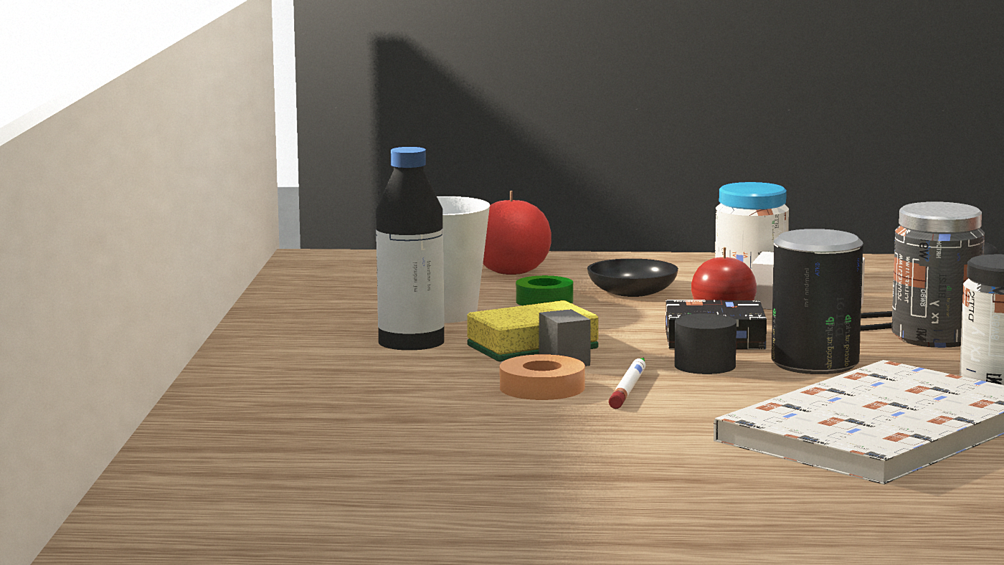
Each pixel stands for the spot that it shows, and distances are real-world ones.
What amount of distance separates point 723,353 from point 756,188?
0.32m

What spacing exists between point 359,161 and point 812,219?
529 millimetres

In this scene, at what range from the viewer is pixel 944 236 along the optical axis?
1.91 meters

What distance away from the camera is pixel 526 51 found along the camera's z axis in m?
2.55

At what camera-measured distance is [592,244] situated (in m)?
2.59

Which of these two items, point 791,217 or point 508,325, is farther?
point 791,217

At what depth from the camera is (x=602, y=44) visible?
8.326 feet

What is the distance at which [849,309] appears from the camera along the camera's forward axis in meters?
1.85

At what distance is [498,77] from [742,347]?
718 millimetres

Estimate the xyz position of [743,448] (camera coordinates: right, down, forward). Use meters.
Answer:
(0.180, 0.124, 1.660)

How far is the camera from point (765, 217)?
2110mm

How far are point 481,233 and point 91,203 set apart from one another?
525 mm

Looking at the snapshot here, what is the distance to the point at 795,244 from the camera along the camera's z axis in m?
1.84

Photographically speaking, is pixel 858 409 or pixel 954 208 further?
pixel 954 208

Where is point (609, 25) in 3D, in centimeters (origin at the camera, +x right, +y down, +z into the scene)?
(12.2, -29.2, 253.2)

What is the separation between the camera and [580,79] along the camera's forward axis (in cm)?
254.9
